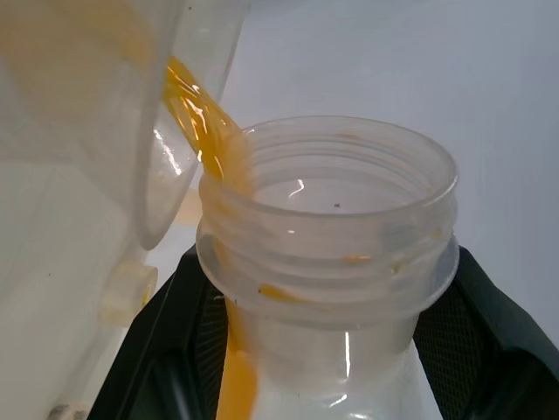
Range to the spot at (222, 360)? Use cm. 7.5
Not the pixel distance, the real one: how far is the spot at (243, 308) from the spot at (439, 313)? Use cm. 4.2
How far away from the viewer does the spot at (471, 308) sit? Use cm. 6.6
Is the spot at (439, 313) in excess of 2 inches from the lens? yes
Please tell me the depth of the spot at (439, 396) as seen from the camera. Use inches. 3.0
